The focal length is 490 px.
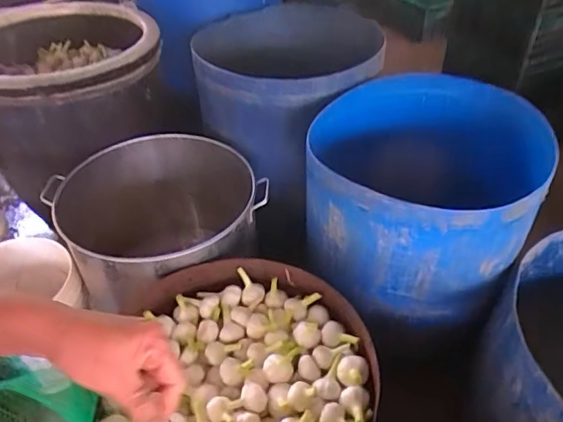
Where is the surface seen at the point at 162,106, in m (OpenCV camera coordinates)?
(-0.330, -0.290, 1.359)

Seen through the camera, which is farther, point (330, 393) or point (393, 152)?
point (393, 152)

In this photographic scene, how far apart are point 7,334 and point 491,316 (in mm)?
1087

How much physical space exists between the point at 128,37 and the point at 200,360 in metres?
0.851

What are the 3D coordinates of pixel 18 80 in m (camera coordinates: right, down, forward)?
(-0.598, -0.298, 1.114)

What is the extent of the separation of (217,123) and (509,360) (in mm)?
932

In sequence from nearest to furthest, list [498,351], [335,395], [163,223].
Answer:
[335,395], [498,351], [163,223]

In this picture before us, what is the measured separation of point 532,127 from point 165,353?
1.094 meters

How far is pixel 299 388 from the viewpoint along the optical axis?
1000 millimetres

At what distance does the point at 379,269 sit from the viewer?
1.160 metres

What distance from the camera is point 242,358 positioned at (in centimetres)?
106.7

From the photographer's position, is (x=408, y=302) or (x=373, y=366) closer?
(x=373, y=366)

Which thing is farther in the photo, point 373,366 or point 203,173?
point 203,173

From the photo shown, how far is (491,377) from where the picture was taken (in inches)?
43.13

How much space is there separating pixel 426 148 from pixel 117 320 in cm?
115.5

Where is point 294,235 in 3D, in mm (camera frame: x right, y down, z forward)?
(38, 73, 1454)

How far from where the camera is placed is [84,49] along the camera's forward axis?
1.367m

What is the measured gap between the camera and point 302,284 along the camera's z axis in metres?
1.151

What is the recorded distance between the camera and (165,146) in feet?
4.581

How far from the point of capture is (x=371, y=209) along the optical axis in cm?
104.4

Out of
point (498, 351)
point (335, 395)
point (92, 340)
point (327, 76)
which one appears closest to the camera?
point (92, 340)

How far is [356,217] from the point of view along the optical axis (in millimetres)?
1092

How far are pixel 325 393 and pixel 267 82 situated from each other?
2.346ft
